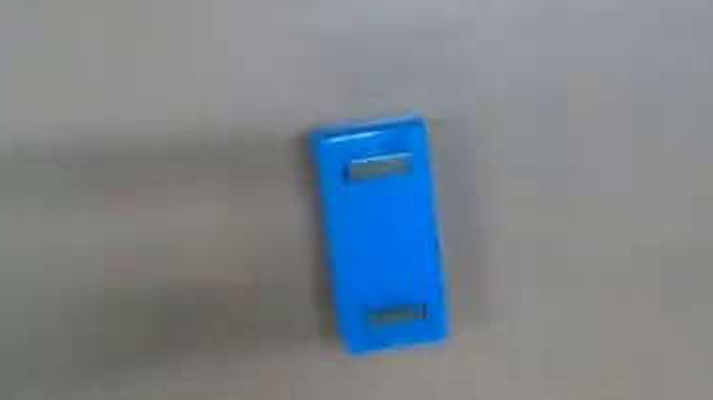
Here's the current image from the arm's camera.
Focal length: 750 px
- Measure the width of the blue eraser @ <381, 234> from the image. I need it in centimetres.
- 5.7 cm
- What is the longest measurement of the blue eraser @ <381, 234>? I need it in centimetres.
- 11.3 cm
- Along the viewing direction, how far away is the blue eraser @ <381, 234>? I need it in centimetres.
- 36.3 cm
